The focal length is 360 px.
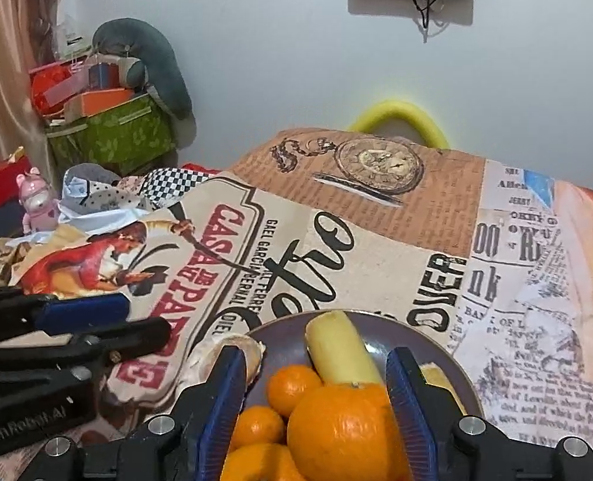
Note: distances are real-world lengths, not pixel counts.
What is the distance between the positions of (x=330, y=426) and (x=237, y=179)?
383mm

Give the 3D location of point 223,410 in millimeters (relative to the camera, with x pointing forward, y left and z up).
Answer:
(86, 20, -44)

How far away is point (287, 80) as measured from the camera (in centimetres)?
127.9

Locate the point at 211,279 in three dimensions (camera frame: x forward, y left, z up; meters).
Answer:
(0.354, 0.085, -0.038)

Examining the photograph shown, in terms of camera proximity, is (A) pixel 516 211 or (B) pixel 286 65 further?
(B) pixel 286 65

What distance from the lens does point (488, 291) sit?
12.78 inches

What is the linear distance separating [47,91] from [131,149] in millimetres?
486

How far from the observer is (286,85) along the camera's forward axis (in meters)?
1.292

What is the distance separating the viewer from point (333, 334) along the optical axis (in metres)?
0.232

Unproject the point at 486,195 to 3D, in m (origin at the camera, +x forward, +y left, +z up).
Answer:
(0.445, -0.258, 0.066)

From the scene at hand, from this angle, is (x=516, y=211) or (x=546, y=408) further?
(x=516, y=211)

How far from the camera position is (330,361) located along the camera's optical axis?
0.719 ft

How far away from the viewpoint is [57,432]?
83mm

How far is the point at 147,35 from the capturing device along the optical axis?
4.027 ft

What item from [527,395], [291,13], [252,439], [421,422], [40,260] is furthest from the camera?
[291,13]

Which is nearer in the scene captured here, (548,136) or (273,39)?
(548,136)

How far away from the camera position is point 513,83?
37.37 inches

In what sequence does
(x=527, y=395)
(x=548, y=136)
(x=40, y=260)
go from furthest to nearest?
1. (x=548, y=136)
2. (x=40, y=260)
3. (x=527, y=395)

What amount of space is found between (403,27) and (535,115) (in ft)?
1.726

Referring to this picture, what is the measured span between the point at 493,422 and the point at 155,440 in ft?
0.771

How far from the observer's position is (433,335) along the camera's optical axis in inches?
11.07

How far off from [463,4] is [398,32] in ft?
0.806

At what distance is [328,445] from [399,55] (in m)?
1.223
